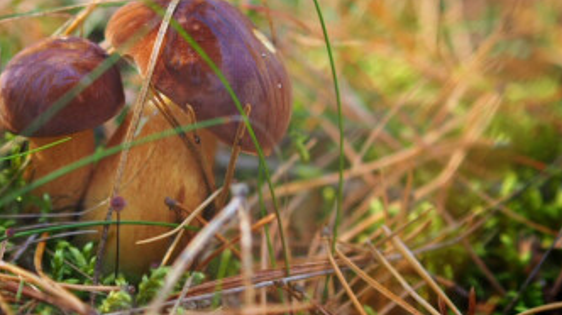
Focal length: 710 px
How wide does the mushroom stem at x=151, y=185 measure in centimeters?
3.3 cm.
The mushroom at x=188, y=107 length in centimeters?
8.1 cm.
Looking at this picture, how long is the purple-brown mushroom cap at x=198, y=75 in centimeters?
5.6 cm.
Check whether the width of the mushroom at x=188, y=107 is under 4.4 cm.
No.
